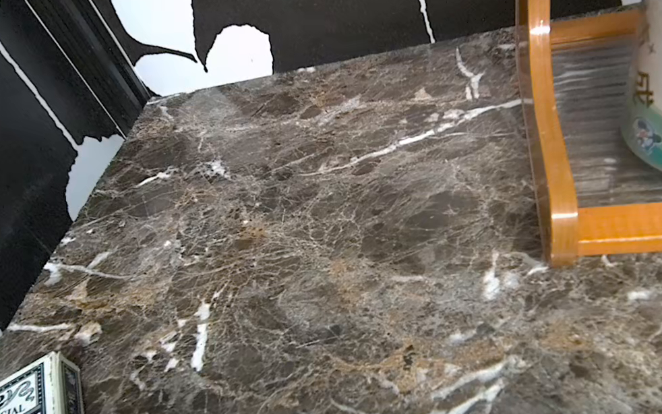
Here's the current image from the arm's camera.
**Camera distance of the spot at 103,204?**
35.5 cm

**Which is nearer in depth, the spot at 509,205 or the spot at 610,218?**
the spot at 610,218

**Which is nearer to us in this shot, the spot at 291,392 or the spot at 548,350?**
the spot at 548,350

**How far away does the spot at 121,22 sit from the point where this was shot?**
44.6 cm

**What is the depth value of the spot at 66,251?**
32.7 cm

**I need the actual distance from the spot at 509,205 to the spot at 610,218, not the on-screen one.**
6.0 cm

